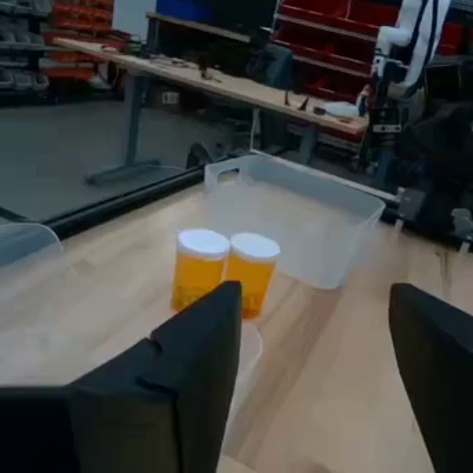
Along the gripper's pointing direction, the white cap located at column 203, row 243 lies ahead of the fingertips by 25.6 cm.
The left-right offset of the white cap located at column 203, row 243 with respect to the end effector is 7.8 cm to the left.
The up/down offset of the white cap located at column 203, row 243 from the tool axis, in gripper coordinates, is 8.6 cm down.
